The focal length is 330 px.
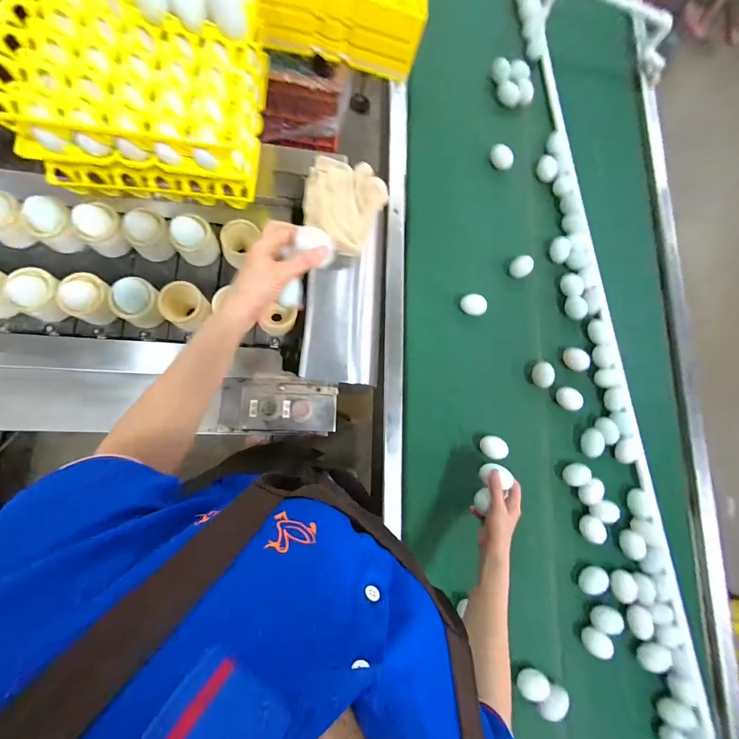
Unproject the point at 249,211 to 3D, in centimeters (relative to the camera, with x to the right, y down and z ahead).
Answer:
(-22.9, -30.1, 63.8)

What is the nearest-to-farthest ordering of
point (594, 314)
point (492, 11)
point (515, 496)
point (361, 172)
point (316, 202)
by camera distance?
1. point (316, 202)
2. point (361, 172)
3. point (515, 496)
4. point (594, 314)
5. point (492, 11)

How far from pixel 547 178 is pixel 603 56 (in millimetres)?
601

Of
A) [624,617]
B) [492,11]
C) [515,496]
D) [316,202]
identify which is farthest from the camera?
[492,11]

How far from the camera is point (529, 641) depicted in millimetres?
691

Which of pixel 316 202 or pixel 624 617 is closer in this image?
pixel 316 202

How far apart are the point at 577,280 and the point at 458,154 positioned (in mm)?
436

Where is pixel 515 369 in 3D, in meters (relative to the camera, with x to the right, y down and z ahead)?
(0.328, -0.001, 0.749)

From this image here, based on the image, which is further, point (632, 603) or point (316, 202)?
point (632, 603)

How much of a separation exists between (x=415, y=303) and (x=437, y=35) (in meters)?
1.027

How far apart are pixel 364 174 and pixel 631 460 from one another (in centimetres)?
80.7

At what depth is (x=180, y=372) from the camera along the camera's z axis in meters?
0.364

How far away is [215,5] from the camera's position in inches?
17.40

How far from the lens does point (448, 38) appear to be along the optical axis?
1.125m

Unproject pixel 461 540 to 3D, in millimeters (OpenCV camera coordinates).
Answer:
(180, 335, 654)

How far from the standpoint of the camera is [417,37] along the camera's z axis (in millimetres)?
562

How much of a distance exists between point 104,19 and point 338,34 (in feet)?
1.106

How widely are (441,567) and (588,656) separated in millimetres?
325

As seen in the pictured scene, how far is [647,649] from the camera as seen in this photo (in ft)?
2.181

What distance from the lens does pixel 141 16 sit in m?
0.431

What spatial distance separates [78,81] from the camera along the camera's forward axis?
0.413 m

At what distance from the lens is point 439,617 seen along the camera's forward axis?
0.879ft
